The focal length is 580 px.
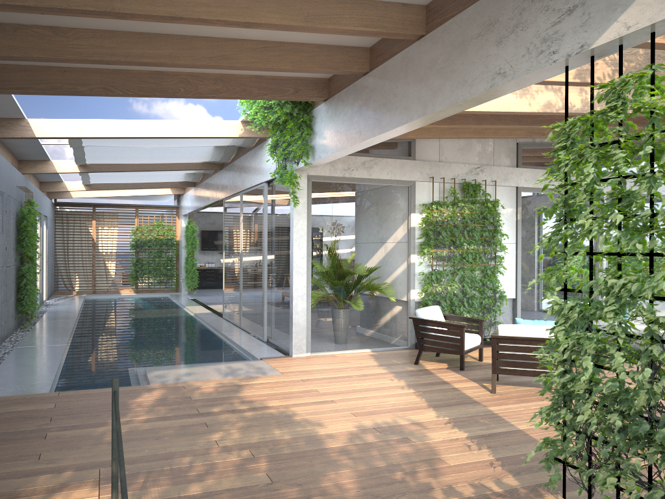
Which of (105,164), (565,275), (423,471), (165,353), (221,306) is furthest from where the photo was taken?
(221,306)

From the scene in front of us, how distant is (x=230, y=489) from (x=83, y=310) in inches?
509

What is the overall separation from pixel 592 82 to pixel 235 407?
424cm

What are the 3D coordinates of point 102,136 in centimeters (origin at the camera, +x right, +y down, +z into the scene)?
(-342, -168, 859)

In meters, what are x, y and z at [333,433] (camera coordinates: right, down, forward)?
(0.01, 1.56, 4.89)

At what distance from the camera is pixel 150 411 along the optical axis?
5520mm

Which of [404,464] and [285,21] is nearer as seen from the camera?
[404,464]

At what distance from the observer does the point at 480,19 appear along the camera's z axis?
13.8 ft

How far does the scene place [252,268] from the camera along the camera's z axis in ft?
34.8

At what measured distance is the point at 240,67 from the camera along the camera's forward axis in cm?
555

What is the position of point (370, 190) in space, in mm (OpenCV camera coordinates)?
(585, -905, 8865)

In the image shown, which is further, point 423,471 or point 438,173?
point 438,173

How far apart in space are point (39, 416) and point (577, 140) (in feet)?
16.7

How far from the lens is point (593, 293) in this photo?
3224 mm

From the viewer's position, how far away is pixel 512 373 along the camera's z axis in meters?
6.28

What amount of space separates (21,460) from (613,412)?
159 inches

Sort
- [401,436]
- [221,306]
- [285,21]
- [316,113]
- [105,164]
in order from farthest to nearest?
[221,306], [105,164], [316,113], [401,436], [285,21]

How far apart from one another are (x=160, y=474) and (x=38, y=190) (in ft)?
41.7

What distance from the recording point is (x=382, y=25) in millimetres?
4814

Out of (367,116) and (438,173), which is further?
(438,173)

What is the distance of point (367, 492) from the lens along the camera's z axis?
12.2 feet

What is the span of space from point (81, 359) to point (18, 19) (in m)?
5.30

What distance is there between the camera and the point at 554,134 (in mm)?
3572
